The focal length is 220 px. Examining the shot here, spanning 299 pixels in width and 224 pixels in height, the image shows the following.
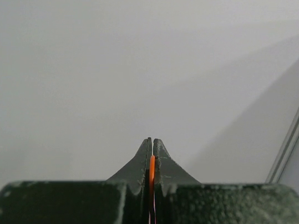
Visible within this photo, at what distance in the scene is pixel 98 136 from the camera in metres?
0.386

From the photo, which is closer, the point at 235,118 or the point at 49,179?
the point at 49,179

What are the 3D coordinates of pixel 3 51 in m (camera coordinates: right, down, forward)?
(-0.192, -0.079, 0.290)

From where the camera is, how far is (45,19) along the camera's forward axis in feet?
0.988

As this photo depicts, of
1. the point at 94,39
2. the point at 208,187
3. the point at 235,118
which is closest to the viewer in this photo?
the point at 208,187

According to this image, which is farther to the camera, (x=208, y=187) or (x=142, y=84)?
(x=142, y=84)

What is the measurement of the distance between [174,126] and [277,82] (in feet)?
1.132

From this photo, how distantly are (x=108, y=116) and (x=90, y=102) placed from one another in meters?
0.041

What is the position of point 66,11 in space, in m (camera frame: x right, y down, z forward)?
(-0.117, -0.141, 0.310)

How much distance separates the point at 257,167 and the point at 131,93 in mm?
512

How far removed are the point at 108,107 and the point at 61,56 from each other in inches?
4.38

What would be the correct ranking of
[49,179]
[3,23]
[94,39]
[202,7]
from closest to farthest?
1. [3,23]
2. [94,39]
3. [49,179]
4. [202,7]

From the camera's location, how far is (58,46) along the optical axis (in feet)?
1.042

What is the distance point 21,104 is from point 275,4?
563 millimetres

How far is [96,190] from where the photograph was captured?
3.3cm

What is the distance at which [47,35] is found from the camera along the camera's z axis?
0.307 metres

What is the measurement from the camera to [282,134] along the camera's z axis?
68.7 centimetres

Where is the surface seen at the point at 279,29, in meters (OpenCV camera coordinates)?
(0.323, -0.205, 0.530)

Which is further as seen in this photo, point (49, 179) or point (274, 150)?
point (274, 150)

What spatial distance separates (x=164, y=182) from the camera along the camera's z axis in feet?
0.244

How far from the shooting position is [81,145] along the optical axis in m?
0.377

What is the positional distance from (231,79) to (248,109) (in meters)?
0.114

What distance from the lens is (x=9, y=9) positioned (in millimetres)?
280
